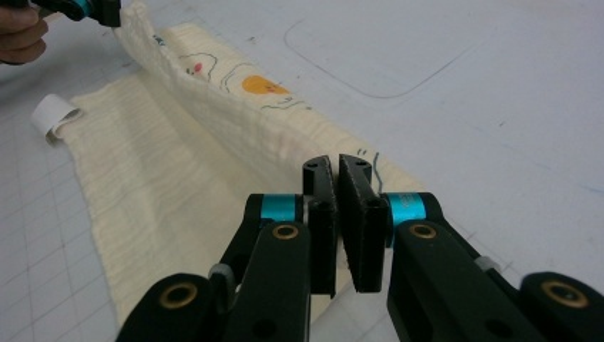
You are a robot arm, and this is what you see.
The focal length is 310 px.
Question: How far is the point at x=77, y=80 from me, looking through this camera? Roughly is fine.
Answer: roughly 13 in

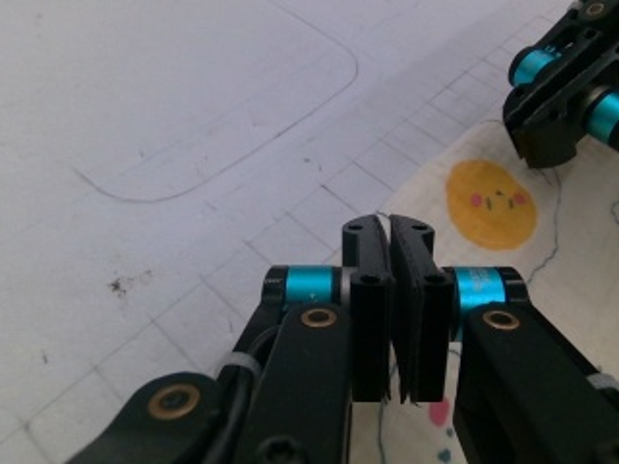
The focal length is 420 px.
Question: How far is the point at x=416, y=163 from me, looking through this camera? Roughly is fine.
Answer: roughly 7 in

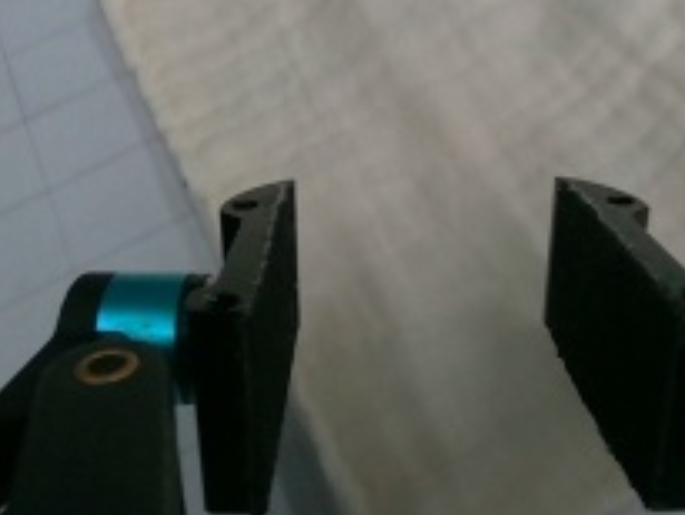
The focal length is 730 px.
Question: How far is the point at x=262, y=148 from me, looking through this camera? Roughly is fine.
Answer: roughly 5 in

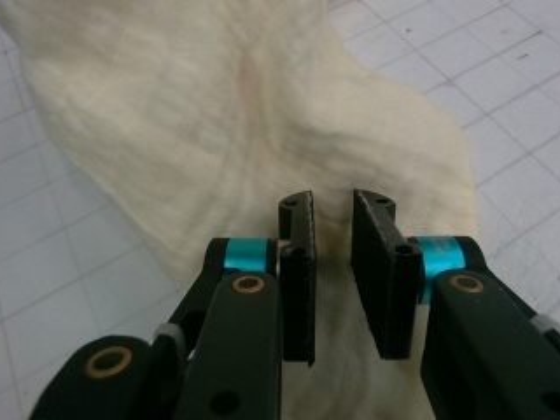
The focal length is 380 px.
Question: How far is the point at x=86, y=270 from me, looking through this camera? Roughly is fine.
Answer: roughly 5 in

